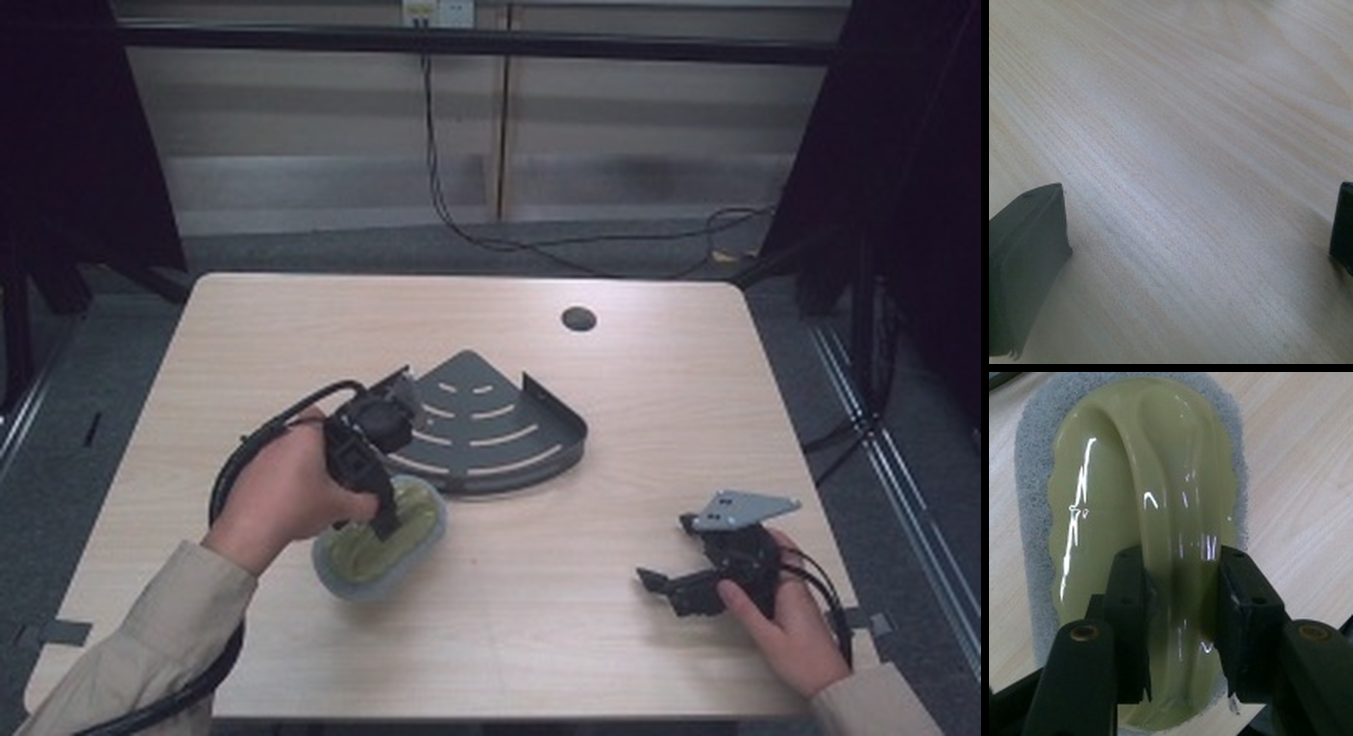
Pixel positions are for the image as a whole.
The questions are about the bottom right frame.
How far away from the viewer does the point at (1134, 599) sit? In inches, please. 3.0 inches
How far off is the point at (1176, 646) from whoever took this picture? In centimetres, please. 9.9 centimetres
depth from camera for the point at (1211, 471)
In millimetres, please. 105 millimetres
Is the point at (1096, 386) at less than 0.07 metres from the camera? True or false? false
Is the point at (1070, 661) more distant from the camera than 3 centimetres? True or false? true
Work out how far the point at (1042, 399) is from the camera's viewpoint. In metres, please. 0.108 metres
